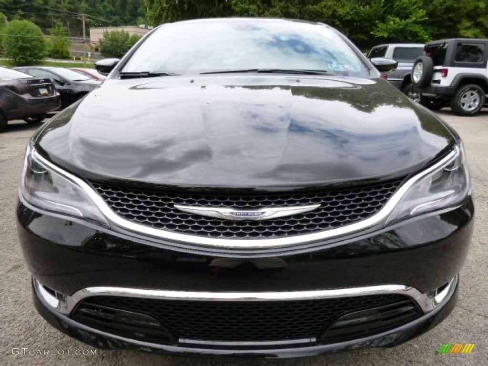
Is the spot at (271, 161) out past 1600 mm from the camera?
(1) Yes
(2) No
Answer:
1
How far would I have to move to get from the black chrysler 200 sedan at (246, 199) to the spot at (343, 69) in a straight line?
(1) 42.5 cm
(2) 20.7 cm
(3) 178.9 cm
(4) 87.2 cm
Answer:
3
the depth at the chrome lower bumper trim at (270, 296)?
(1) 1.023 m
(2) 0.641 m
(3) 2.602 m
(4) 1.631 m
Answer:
3
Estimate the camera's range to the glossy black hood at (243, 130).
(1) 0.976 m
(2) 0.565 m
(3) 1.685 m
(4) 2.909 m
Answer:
4
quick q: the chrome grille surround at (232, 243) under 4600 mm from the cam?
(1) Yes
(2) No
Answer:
1
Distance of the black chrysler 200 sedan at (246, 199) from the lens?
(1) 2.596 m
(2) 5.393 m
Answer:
1
